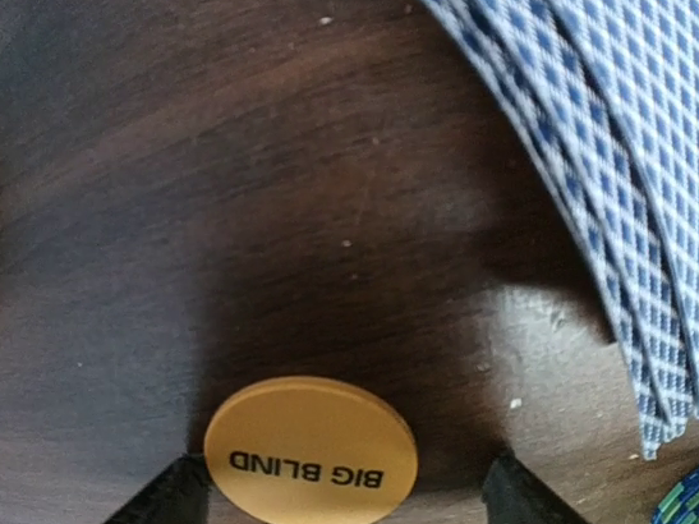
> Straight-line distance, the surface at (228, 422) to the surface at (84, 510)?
7.8 cm
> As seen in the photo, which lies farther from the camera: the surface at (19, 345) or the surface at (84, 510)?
The surface at (84, 510), I'd say.
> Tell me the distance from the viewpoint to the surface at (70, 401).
Roughly 8.9 cm.
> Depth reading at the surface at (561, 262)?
Roughly 7.5 cm from the viewpoint.
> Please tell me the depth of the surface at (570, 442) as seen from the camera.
It's roughly 9.0 cm from the lens.
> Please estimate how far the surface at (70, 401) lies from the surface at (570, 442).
It comes to 12.5 cm.
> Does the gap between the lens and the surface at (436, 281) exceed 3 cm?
yes
